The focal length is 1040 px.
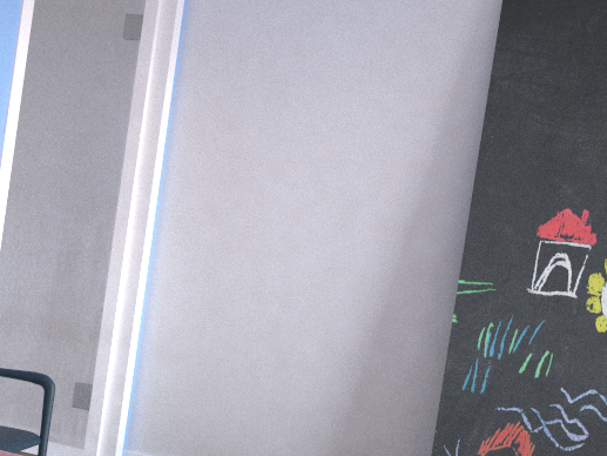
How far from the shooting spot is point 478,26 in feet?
12.6

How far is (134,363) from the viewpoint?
13.6 ft

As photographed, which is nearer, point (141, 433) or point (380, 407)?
point (380, 407)

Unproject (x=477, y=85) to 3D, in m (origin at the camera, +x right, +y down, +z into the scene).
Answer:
(0.63, -0.52, 3.82)

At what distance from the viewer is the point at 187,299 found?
13.6ft

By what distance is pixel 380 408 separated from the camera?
3.84 m

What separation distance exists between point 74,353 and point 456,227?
161 centimetres

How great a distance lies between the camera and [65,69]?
14.0 ft

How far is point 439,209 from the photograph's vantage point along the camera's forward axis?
3826 millimetres

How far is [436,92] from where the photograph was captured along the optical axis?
387cm

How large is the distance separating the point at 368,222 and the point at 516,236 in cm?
58

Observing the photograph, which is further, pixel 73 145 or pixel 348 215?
pixel 73 145

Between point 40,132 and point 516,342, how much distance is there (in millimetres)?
2111

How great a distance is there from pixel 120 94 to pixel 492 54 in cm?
148

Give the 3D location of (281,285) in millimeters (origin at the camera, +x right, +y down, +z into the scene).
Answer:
(-87, 221, 4013)

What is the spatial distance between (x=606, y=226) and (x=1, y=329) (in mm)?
2425

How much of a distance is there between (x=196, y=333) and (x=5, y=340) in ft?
2.71

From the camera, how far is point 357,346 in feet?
12.8

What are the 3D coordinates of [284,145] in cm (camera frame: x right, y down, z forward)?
(-7, -32, 406)

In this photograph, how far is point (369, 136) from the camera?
155 inches

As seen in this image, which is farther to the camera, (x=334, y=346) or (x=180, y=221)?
(x=180, y=221)
